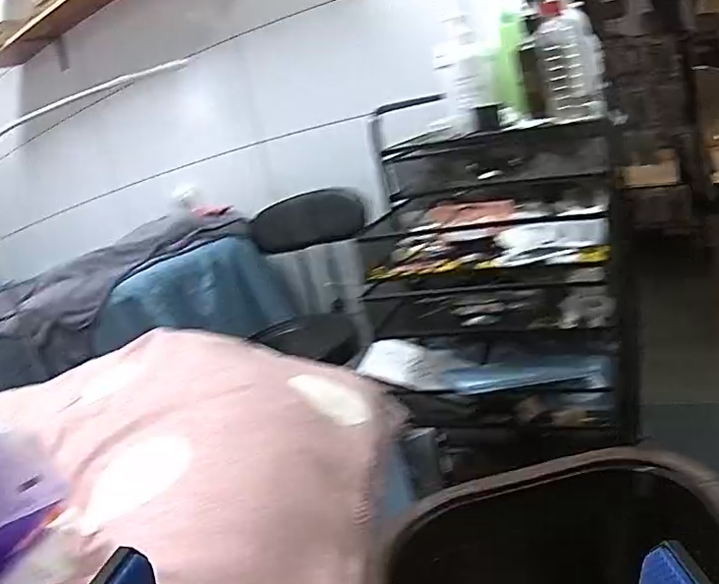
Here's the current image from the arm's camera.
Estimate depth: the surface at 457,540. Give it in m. 0.344 m
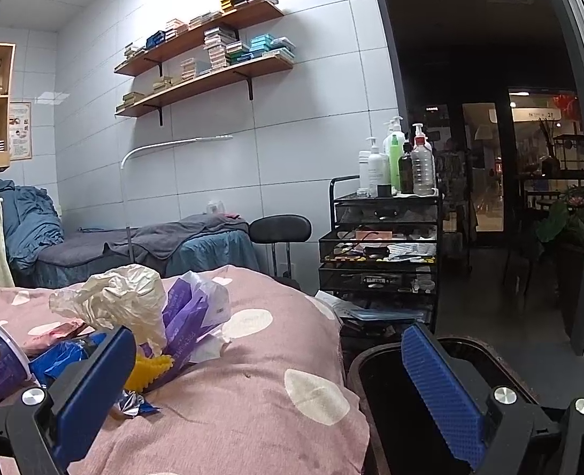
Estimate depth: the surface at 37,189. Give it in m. 2.202 m
